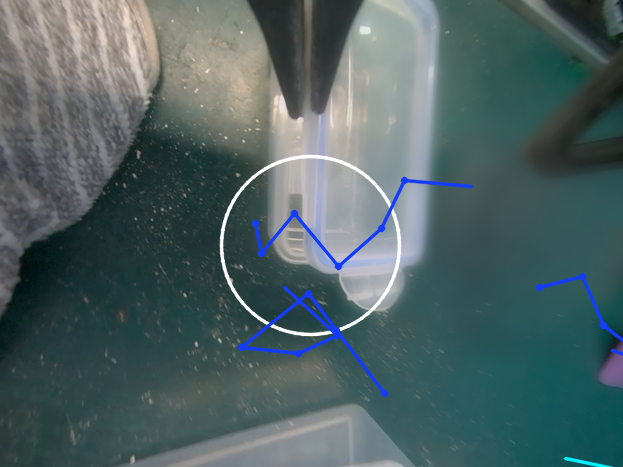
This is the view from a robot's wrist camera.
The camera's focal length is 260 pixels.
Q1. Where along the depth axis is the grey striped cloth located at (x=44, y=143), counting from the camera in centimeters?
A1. 12.5

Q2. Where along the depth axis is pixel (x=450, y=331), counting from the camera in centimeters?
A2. 23.8

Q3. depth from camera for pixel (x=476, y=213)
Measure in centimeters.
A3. 24.0

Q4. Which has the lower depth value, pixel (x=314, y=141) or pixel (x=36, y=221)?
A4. pixel (x=314, y=141)

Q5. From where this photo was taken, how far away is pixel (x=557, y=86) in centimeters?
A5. 26.5

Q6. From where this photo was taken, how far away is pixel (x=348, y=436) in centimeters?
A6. 20.9

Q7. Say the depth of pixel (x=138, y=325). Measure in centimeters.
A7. 15.9

